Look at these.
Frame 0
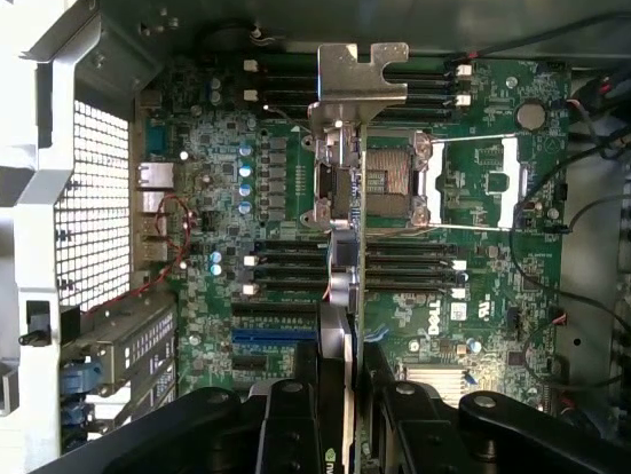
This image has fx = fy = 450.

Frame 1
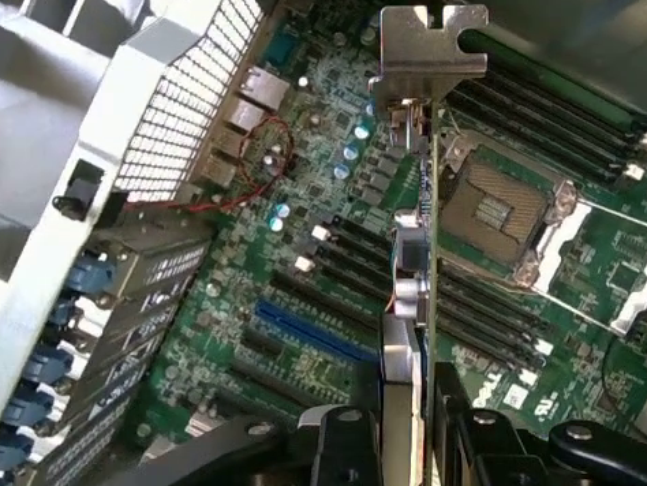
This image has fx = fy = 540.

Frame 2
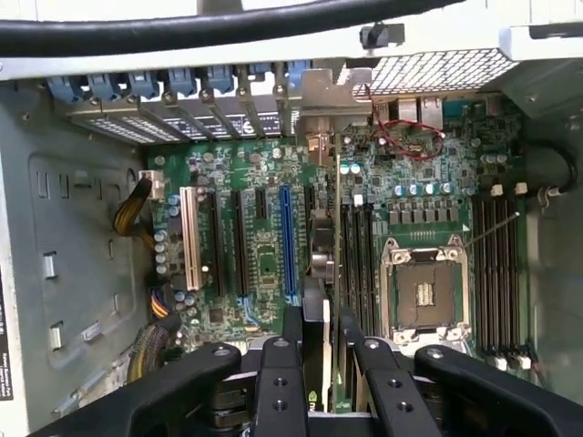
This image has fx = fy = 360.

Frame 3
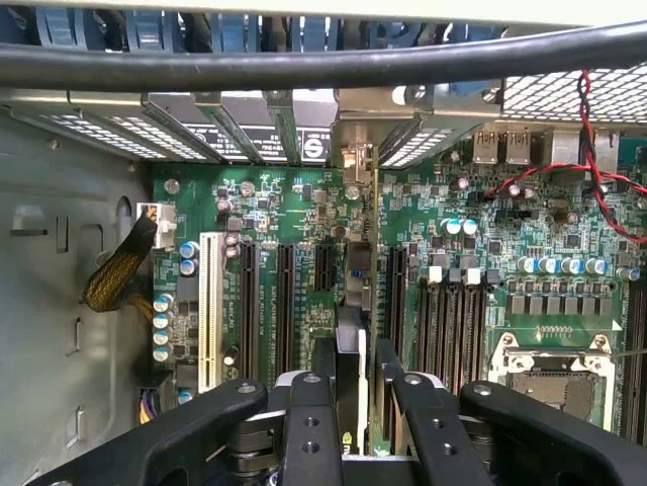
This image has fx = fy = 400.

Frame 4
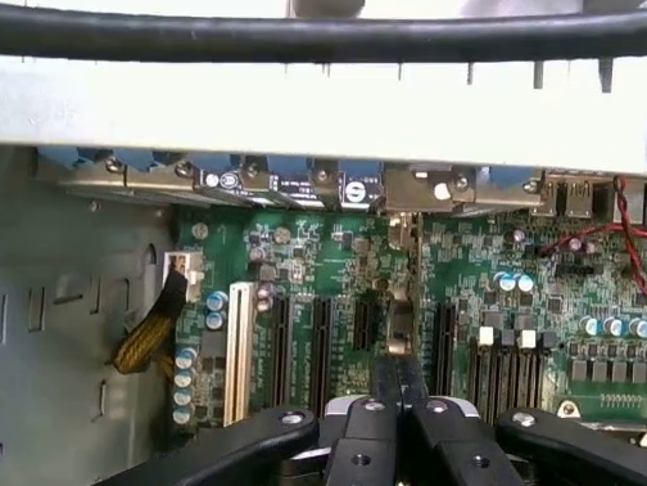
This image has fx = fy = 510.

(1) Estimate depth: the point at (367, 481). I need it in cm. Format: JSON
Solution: {"value_cm": 8.1}
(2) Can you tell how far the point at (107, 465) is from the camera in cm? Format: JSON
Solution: {"value_cm": 21.3}
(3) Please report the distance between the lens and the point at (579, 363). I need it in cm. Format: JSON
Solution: {"value_cm": 24.9}
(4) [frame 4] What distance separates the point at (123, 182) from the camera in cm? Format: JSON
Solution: {"value_cm": 15.0}
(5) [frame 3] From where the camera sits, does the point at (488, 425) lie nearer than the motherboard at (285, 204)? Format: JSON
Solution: {"value": true}
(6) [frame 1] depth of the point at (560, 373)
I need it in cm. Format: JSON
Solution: {"value_cm": 31.9}
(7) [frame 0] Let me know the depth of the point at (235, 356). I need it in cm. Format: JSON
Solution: {"value_cm": 33.6}
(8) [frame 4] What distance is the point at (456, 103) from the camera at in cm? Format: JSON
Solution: {"value_cm": 10.4}
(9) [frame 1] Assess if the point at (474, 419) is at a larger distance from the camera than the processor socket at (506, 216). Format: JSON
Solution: {"value": false}
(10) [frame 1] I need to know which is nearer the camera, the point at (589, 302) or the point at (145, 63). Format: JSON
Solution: {"value": "point at (145, 63)"}
